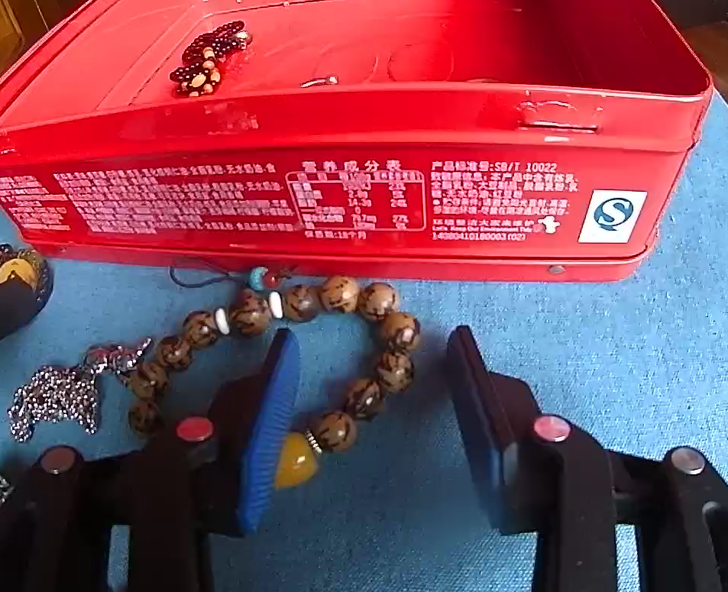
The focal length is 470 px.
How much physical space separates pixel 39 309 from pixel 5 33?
6.473ft

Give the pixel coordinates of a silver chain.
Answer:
[59, 396]

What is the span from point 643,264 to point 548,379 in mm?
54

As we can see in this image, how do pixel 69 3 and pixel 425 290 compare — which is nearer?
pixel 425 290

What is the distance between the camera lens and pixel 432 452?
114 mm

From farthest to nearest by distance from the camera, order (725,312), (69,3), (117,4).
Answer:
(69,3)
(117,4)
(725,312)

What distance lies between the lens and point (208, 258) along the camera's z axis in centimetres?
14.7

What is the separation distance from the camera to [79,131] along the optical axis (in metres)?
0.106

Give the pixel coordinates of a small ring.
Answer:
(322, 81)

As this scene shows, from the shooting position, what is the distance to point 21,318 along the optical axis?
0.147 meters

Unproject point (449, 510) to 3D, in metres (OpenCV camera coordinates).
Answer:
(0.020, 0.053, 0.105)

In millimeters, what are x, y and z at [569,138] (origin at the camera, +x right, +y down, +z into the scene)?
(44, -33, 90)

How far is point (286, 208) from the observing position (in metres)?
0.122

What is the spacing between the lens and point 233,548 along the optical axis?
106 mm

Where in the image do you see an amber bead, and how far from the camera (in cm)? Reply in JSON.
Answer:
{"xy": [295, 460], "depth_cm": 10.8}

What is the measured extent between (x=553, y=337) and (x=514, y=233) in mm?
33

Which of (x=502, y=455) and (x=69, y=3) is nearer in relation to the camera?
(x=502, y=455)

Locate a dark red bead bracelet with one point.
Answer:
(212, 55)

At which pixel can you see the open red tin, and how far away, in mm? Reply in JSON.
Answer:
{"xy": [341, 202], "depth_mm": 117}

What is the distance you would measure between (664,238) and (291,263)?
0.126 metres

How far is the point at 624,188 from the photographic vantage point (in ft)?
0.326

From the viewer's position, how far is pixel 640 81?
11.8 centimetres
